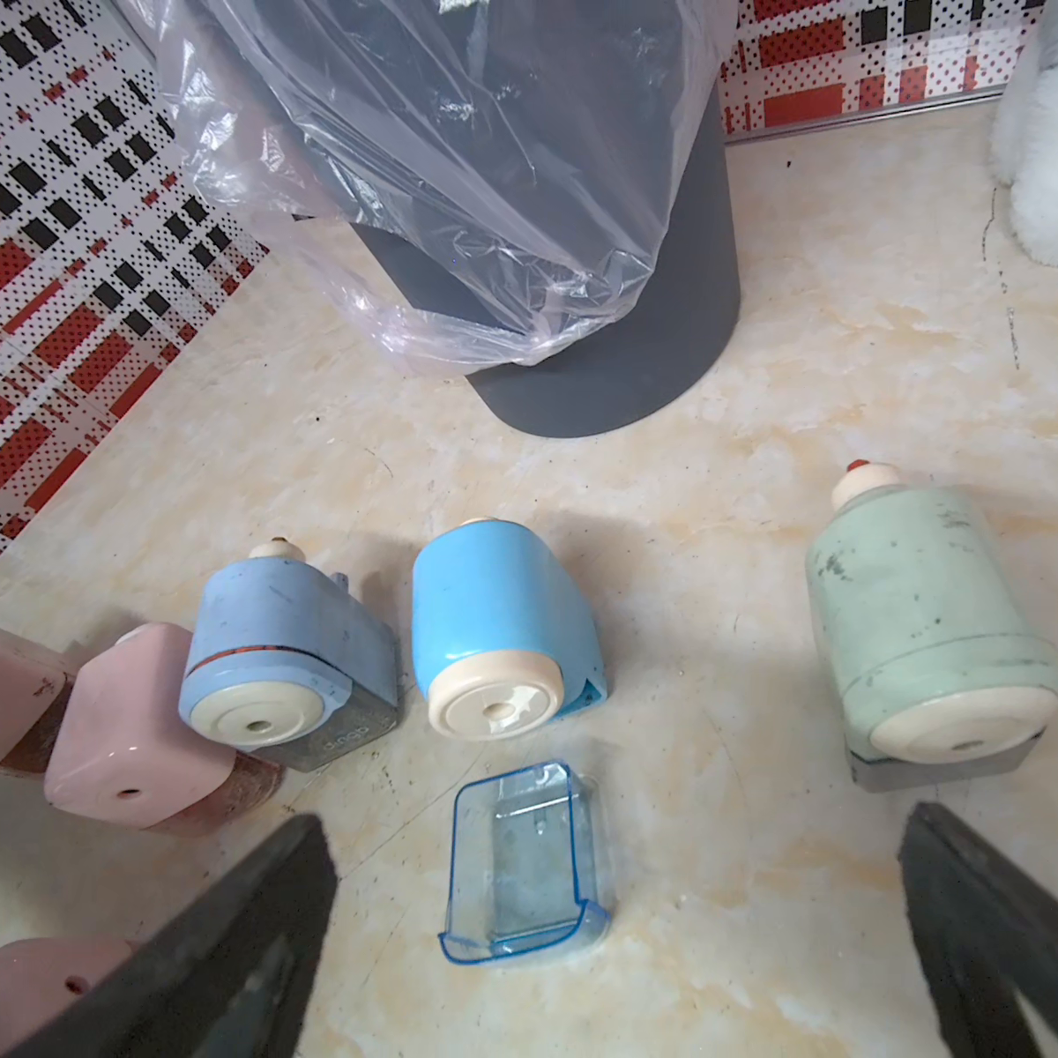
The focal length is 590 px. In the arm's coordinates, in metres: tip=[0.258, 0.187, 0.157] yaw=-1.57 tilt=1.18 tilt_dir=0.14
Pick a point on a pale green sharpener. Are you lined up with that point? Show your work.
Pale green sharpener: at (948, 677)
Spot straight below the gripper: (753, 960)
Gap right in the picture ≈ 0.069 m
Gap up in the picture ≈ 0.047 m
Picture right, in the arm's axes = (cos(yaw), sin(yaw)) = (cos(-1.57), sin(-1.57)) = (0.001, -1.000)
Picture up, in the arm's axes = (-sin(yaw), cos(yaw)) = (1.000, 0.001)
Move = gap right × picture right + gap up × picture up = 0.069 × (0.001, -1.000) + 0.047 × (1.000, 0.001) = (0.047, -0.069) m
Target = tip + move = (0.258, 0.187) + (0.047, -0.069) = (0.305, 0.118) m
Length of the move = √(0.047² + (-0.069)²) = 0.083 m
Lined up (within 0.02 m)? 0.083 ≥ 0.02, so no
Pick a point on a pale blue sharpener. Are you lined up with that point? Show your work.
Pale blue sharpener: at (507, 651)
Spot straight below the gripper: (753, 960)
Gap right in the picture ≈ -0.063 m
Gap up in the picture ≈ 0.079 m
Picture right, in the arm's axes = (cos(yaw), sin(yaw)) = (cos(-1.57), sin(-1.57)) = (0.001, -1.000)
Picture up, in the arm's axes = (-sin(yaw), cos(yaw)) = (1.000, 0.001)
Move = gap right × picture right + gap up × picture up = -0.063 × (0.001, -1.000) + 0.079 × (1.000, 0.001) = (0.079, 0.063) m
Target = tip + move = (0.258, 0.187) + (0.079, 0.063) = (0.337, 0.250) m
Length of the move = √(0.079² + 0.063²) = 0.101 m
Lined up (within 0.02 m)? 0.101 ≥ 0.02, so no
